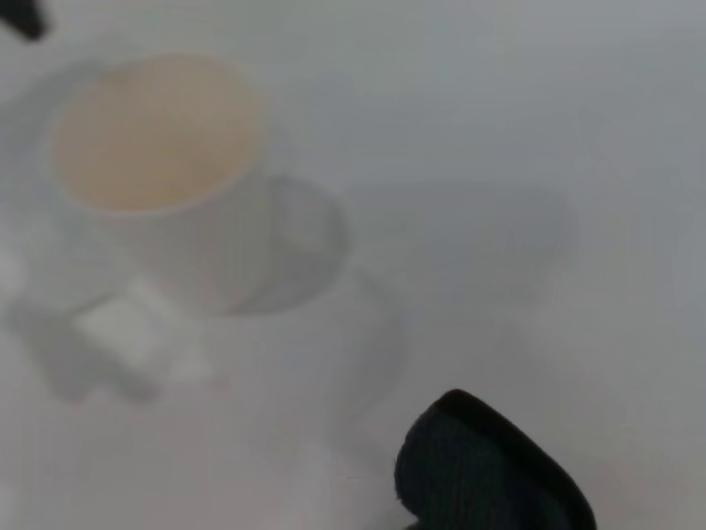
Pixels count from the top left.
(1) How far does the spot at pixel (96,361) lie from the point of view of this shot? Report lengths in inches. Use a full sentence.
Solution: The camera is separated from the spot at pixel (96,361) by 10.8 inches.
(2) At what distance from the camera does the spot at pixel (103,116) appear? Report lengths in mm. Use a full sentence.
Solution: Along the camera's viewing axis, the spot at pixel (103,116) is 241 millimeters out.
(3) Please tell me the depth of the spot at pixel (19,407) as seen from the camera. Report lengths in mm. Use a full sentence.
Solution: Measured from the camera, the spot at pixel (19,407) is 266 millimeters away.
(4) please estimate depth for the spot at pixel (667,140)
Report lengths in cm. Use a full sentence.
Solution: The camera sees the spot at pixel (667,140) at a depth of 32.2 centimeters.
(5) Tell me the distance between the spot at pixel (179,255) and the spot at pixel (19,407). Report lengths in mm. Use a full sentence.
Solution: The spot at pixel (179,255) and the spot at pixel (19,407) are 98 millimeters apart.
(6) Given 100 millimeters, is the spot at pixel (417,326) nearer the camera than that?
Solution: No.
